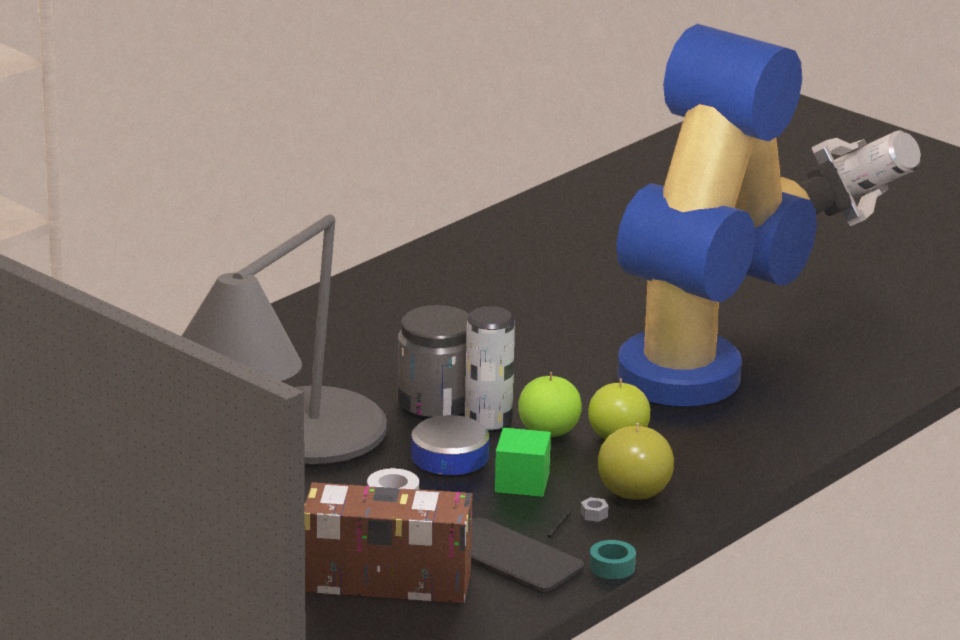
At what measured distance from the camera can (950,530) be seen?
17.160 feet

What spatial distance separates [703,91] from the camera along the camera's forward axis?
138.48 inches

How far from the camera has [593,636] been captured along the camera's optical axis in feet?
16.121

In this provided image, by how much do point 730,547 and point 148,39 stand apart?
2508 millimetres

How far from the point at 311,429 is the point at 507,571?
353 millimetres

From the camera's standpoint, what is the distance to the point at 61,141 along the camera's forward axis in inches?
260.47

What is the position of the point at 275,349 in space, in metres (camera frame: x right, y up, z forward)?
(-0.206, -0.030, 3.183)

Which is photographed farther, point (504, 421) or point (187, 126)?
point (187, 126)

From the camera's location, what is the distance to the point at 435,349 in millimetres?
3511

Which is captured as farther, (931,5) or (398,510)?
(931,5)

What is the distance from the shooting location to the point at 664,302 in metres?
3.566

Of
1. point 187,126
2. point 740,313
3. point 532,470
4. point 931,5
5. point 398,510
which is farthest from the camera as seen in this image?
point 931,5

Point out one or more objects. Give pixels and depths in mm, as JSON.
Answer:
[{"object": "phone", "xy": [520, 557], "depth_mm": 3267}]

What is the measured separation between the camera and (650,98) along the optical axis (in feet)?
22.610

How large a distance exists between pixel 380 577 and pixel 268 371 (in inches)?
9.37

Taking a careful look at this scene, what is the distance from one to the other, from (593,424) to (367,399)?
0.854 feet

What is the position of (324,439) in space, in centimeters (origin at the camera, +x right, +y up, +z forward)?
(-17.1, -13.1, 346.6)

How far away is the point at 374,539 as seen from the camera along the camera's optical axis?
317.6cm
